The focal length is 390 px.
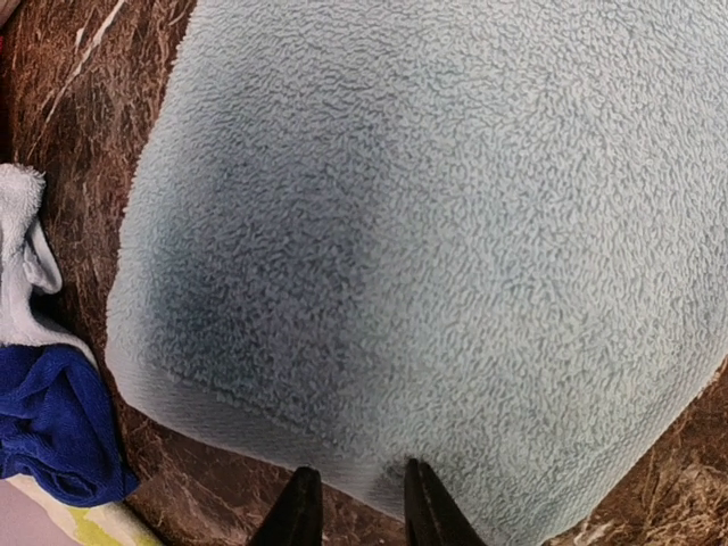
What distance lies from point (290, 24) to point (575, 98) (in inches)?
2.67

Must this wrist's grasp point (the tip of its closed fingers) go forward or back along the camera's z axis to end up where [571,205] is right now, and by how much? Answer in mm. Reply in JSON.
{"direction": "back", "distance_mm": 21}

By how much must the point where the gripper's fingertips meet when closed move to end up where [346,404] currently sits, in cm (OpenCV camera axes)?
(-0.5, -2.0, 0.7)

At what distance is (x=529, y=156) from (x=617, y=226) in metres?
0.024

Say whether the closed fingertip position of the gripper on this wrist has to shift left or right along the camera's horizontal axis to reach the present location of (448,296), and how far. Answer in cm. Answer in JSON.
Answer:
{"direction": "right", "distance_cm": 1.9}

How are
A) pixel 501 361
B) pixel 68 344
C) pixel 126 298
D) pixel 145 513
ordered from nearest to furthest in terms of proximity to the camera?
pixel 501 361
pixel 126 298
pixel 68 344
pixel 145 513

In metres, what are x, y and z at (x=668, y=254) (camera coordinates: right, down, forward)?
(0.068, -0.004, 0.066)

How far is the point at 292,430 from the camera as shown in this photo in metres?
0.106

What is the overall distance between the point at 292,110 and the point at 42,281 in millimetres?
150

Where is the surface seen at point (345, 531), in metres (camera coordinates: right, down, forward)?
(-0.003, 0.094, 0.122)

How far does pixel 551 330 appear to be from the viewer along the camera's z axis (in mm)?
79

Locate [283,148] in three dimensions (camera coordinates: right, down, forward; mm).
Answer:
(-17, -30, 90)

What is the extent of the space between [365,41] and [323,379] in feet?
0.274

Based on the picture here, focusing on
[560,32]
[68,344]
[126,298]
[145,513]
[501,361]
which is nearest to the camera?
[560,32]

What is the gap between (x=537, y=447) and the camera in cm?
8.5

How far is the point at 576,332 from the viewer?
77 millimetres

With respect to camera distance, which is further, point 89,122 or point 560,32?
point 89,122

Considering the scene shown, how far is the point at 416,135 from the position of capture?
0.080 m

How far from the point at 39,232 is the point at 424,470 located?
0.662 feet

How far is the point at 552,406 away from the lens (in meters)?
0.082

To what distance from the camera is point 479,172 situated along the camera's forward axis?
7.7cm

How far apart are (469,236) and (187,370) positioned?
8.9 cm

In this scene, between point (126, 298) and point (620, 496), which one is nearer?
point (620, 496)

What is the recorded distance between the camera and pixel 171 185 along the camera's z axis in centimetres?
10.5

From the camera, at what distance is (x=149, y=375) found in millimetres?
114

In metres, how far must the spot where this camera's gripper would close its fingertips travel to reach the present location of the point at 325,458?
0.018
